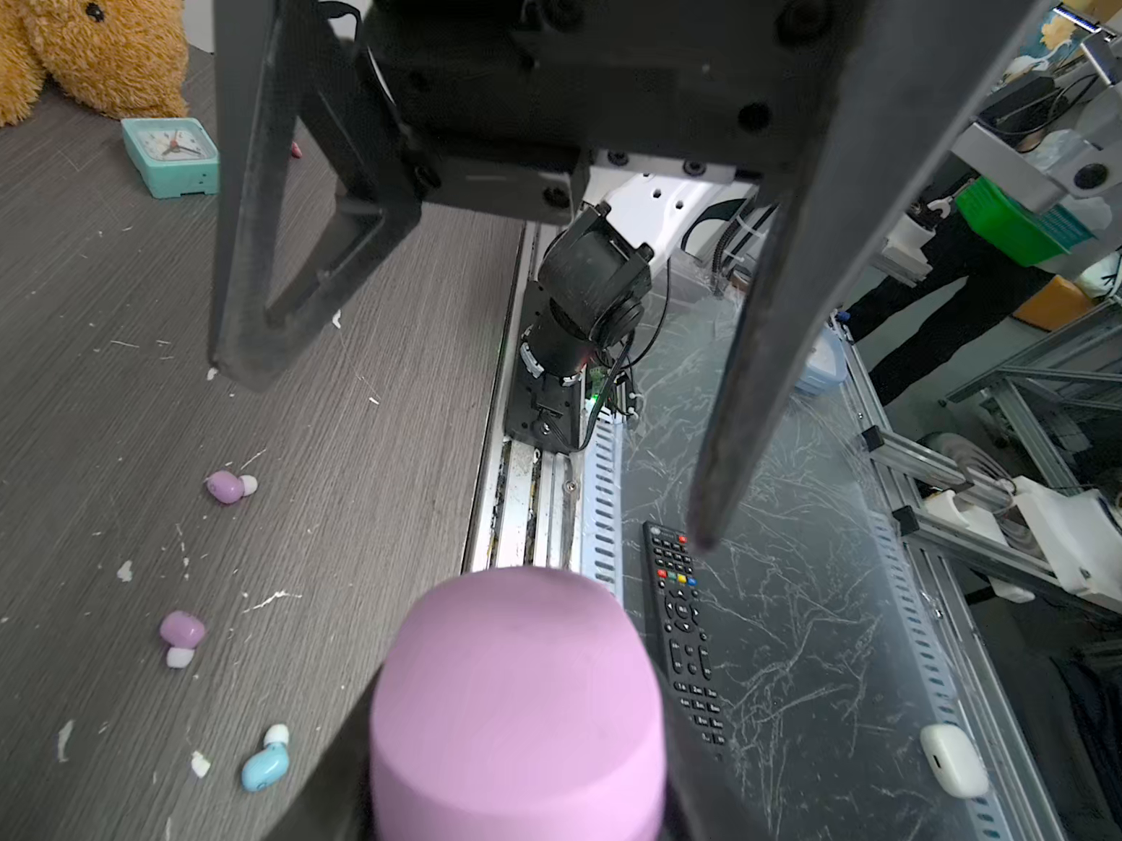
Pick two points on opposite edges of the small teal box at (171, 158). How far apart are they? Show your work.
Actual size: about 6.9 cm
Edges: (167, 118), (175, 197)
Size in the image = sqrt((175 - 167)^2 + (197 - 118)^2) = 79 px
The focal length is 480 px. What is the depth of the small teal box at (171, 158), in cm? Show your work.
Depth = focal length * actual size / size in the image = 480 * 6.9 / 79 = 41.9 cm
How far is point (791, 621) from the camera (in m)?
0.442
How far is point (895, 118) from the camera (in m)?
0.061
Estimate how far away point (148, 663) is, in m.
0.254
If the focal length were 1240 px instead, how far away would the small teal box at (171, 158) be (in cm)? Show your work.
Depth = focal length * actual size / size in the image = 1240 * 6.9 / 79 = 108.3 cm
